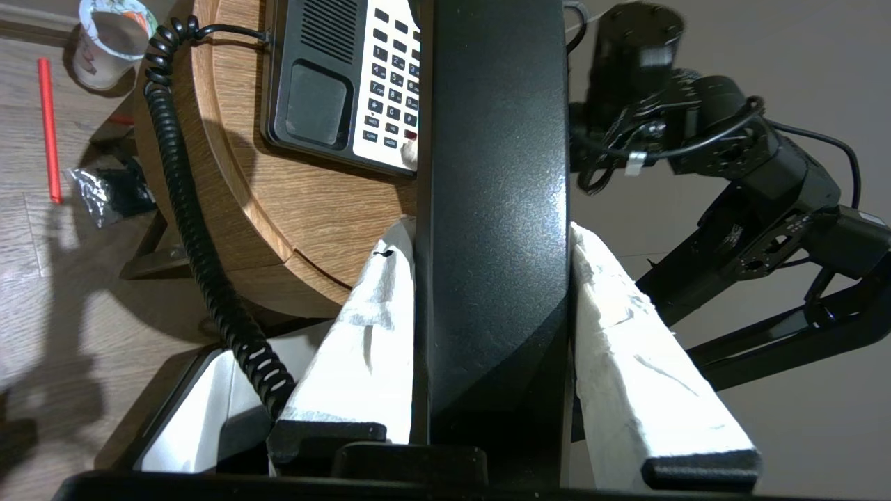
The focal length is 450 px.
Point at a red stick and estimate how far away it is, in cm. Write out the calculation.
Location: (48, 131)
Opposite edges: (43, 57), (56, 203)
Span in pixels = sqrt((56 - 43)^2 + (203 - 57)^2) = 147 px
Real span: about 23.9 cm
Depth = focal length * real span / span in pixels = 450 * 23.9 / 147 = 73.2 cm
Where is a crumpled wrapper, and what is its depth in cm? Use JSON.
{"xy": [111, 195], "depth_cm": 76.9}
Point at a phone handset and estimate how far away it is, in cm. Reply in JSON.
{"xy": [494, 175], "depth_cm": 9.4}
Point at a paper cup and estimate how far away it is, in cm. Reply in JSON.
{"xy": [111, 42], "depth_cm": 66.0}
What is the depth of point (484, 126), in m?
0.095
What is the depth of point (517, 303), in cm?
9.2
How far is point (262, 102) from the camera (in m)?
0.341
